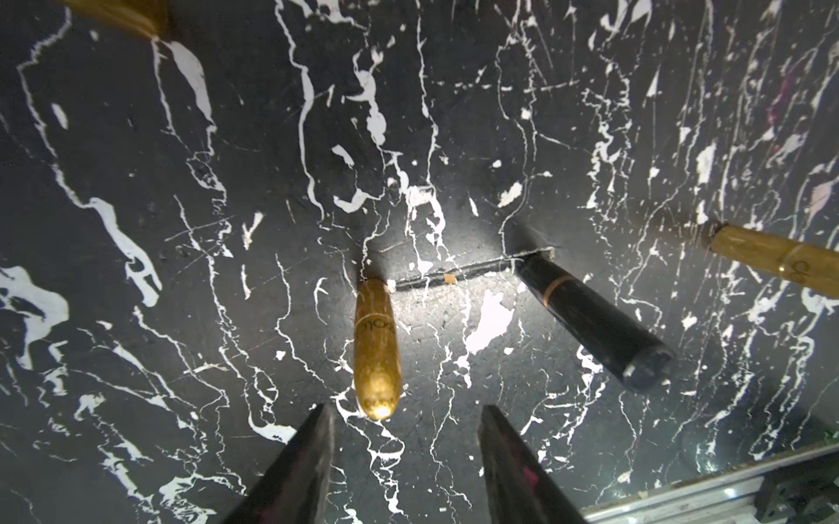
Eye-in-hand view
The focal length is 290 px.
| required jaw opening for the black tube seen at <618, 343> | 0.019 metres |
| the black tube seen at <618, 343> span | 0.079 metres |
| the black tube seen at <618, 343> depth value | 0.104 metres |
